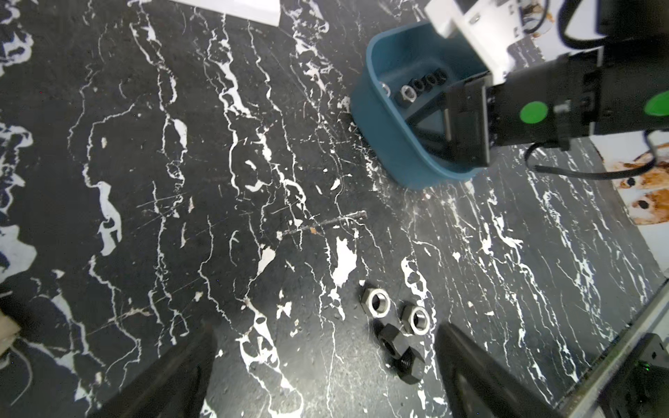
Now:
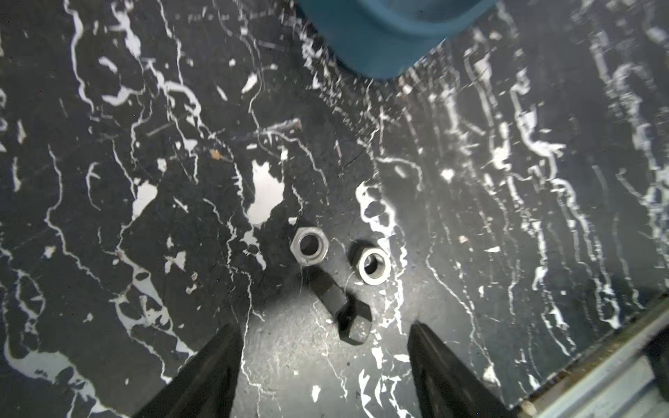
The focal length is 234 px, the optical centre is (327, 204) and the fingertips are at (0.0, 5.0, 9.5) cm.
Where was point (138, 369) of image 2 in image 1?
[251, 402]
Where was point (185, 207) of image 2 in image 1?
[293, 267]
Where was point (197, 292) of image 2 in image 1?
[297, 336]
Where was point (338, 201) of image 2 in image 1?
[390, 270]
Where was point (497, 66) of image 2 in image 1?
[476, 185]
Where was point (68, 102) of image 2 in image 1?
[223, 187]
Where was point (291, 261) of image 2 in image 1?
[361, 314]
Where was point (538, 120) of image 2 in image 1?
[505, 223]
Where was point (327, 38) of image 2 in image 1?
[381, 161]
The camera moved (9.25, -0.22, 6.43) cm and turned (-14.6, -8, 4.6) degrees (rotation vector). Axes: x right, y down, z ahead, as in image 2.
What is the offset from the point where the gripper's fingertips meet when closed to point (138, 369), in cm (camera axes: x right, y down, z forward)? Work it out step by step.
Match in image 1: (251, 402)
Lens distortion: small
Corrected for the turn = (251, 402) rotated by (14.6, 8, -4.6) degrees = (306, 316)
Parallax in x = 306 - 138 = 168 px
Pixels from centre = 306 - 327 = -21 px
Depth = (focal length * move right - pixels from centre * move ahead) / parallax = (234 * 9.25 - (-21) * 6.43) / 168 = (2164.5 - (-135.03)) / 168 = 2299.53 / 168 = 13.7 cm
Right of the camera: about -11.1 cm
Down from the camera: about 9.1 cm
Offset = (right, down, depth) - fingertips = (-11.1, 9.1, 13.7) - (0.0, 5.0, 9.5) = (-11.1, 4.1, 4.2) cm
Would closing now pinch that exact spot? no
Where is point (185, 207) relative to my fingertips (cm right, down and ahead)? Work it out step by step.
Match in image 1: (293, 267)
Lens distortion: small
Corrected for the turn = (293, 267) rotated by (14.6, 8, -4.6) degrees = (329, 207)
Parallax in x = 329 - 185 = 144 px
Pixels from centre = 329 - 327 = 2 px
Depth = (focal length * move right - pixels from centre * move ahead) / parallax = (234 * 9.25 - 2 * 6.43) / 144 = (2164.5 - 12.86) / 144 = 2151.64 / 144 = 14.9 cm
Right of the camera = (x - centre x) * depth / focal length = (185 - 327) * 14.9 / 234 = -9.0 cm
Down from the camera = (y - centre y) * depth / focal length = (207 - 204) * 14.9 / 234 = 0.2 cm
Offset = (right, down, depth) - fingertips = (-9.0, 0.2, 14.9) - (0.0, 5.0, 9.5) = (-9.0, -4.8, 5.4) cm
Would closing now pinch that exact spot? no
